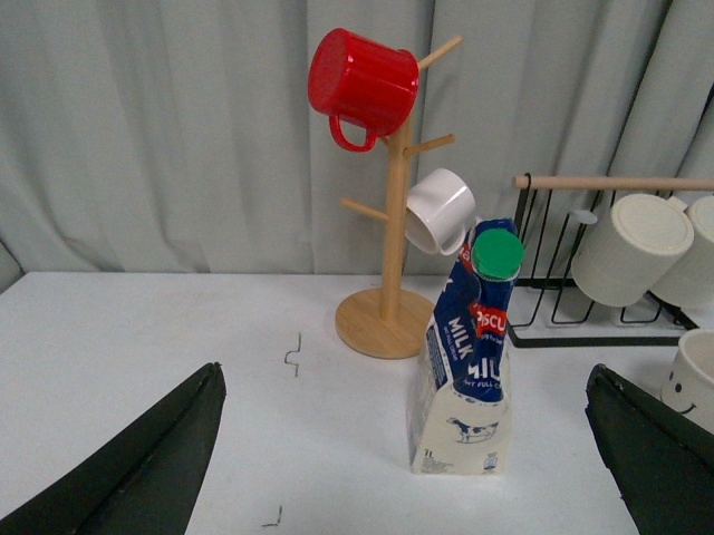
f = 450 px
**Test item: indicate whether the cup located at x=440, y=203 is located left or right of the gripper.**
Right.

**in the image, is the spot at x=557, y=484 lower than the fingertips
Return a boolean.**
True.

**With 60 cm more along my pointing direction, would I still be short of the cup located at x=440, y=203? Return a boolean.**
False

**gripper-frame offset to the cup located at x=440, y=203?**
Right: 7.7 cm, down: 9.6 cm and forward: 35.5 cm.

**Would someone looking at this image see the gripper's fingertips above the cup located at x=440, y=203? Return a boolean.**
False.

